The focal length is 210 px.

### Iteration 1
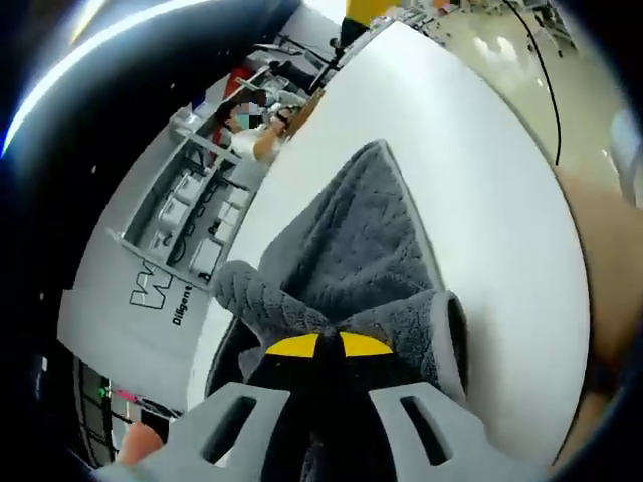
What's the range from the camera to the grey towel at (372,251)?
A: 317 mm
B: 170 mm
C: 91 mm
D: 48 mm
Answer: B: 170 mm
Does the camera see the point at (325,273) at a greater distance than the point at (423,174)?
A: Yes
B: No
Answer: A: Yes
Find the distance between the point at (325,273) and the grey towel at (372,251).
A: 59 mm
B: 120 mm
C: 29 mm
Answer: A: 59 mm

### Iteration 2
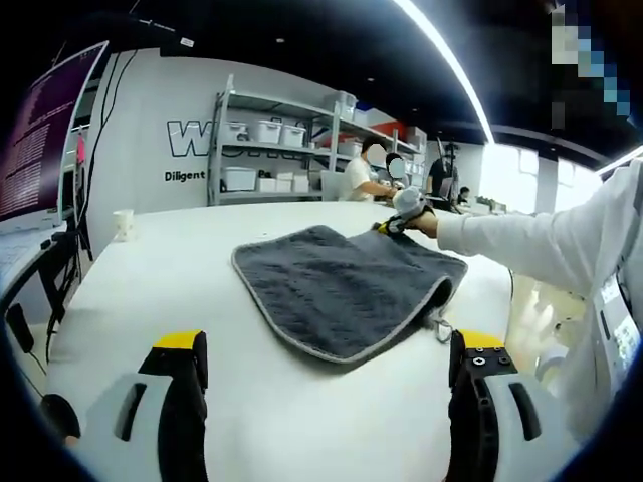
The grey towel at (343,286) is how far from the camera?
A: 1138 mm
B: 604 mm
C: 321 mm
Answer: C: 321 mm
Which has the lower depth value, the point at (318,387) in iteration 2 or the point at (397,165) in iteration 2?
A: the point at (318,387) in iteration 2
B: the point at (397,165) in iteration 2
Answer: A: the point at (318,387) in iteration 2
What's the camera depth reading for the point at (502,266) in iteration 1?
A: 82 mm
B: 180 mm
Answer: A: 82 mm
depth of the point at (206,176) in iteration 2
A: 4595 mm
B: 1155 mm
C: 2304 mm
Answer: C: 2304 mm
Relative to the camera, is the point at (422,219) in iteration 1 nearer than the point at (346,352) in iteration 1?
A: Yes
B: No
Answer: B: No
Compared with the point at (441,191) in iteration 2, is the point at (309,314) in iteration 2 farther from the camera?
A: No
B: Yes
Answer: A: No
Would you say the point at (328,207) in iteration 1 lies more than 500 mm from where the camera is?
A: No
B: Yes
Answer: A: No
